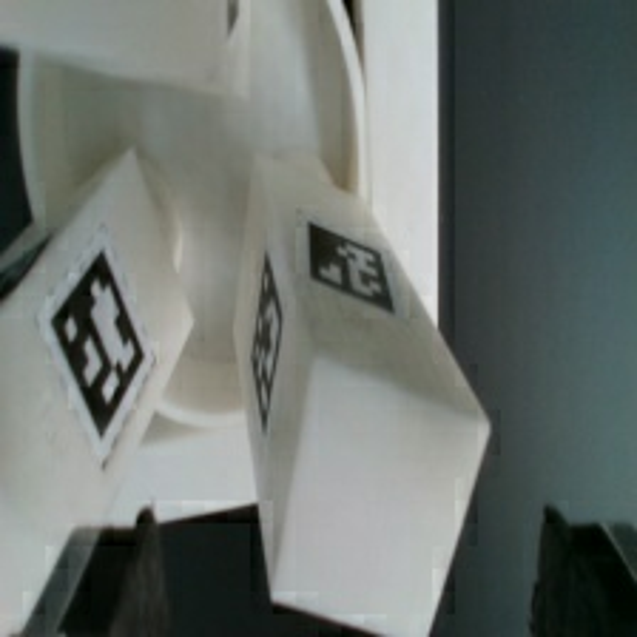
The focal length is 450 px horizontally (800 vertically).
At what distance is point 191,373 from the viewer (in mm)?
165

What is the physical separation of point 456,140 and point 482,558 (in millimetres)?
118

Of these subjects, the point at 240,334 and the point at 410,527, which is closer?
the point at 410,527

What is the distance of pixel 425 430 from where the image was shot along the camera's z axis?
0.270ft

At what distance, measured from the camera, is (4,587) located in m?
0.091

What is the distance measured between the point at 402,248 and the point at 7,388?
0.343ft

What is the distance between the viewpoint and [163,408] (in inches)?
6.07

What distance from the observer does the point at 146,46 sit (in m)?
0.071

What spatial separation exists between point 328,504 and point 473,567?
0.514 ft

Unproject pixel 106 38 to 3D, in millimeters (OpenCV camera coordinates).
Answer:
(-33, -24, 69)

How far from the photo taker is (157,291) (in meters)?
0.133

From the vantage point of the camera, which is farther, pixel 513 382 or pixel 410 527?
pixel 513 382

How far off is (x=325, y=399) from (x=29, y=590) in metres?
0.065

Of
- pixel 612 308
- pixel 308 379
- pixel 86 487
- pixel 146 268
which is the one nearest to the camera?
pixel 308 379

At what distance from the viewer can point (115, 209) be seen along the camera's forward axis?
4.89 inches

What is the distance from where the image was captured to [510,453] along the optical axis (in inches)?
7.92

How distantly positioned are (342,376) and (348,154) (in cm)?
6.8

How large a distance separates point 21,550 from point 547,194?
0.571 ft

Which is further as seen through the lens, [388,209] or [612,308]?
[612,308]

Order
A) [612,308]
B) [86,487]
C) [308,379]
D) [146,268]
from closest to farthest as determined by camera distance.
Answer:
1. [308,379]
2. [86,487]
3. [146,268]
4. [612,308]

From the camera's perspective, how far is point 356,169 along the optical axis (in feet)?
0.442

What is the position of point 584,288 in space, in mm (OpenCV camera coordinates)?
(105, -6, 182)

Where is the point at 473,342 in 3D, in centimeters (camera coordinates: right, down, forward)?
(6.2, 0.7, 18.6)
